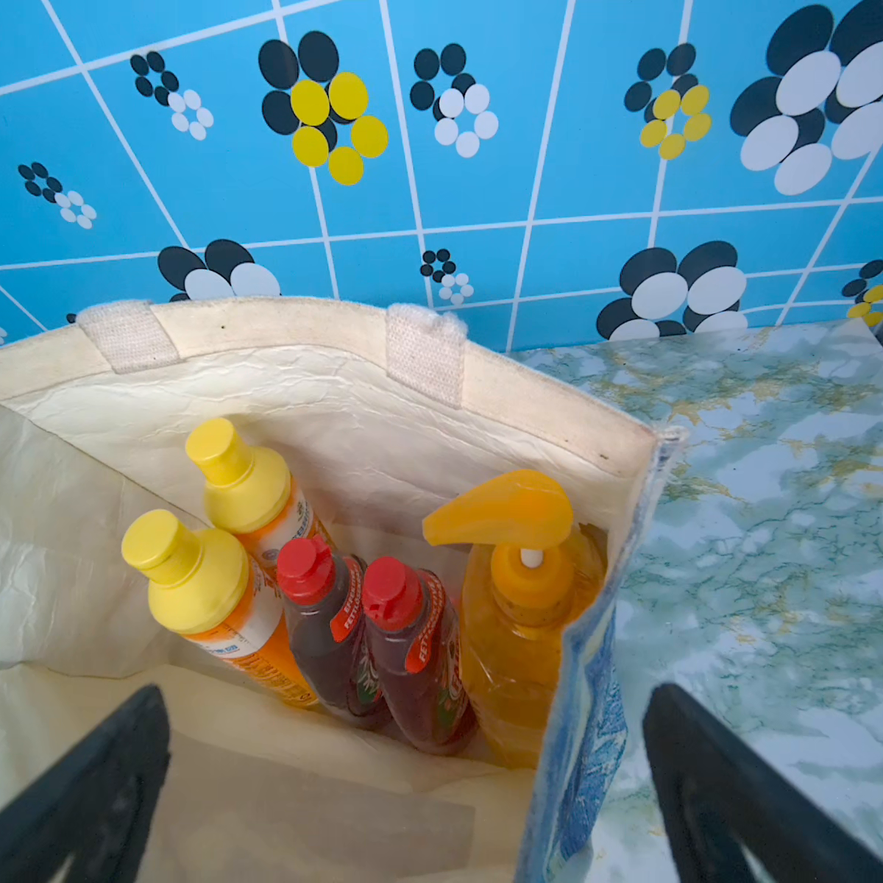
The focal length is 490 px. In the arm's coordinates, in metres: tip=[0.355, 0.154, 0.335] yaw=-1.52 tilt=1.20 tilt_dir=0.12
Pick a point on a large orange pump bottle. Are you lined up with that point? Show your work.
Large orange pump bottle: pixel (523, 610)
Spot straight below the gripper: (474, 844)
Offset right in the picture: about 0.036 m
Offset up in the picture: about 0.062 m
Picture right, in the arm's axes = (cos(yaw), sin(yaw)) = (cos(-1.52), sin(-1.52)) = (0.051, -0.999)
Picture up, in the arm's axes = (-sin(yaw), cos(yaw)) = (0.999, 0.051)
Move = offset right * picture right + offset up * picture up = 0.036 * (0.051, -0.999) + 0.062 * (0.999, 0.051) = (0.064, -0.033) m
Goal = tip + move = (0.355, 0.154) + (0.064, -0.033) = (0.419, 0.121) m
Distance to move = sqrt(0.064^2 + (-0.033)^2) = 0.072 m
Lined up (within 0.02 m)? 0.072 >= 0.02, so no
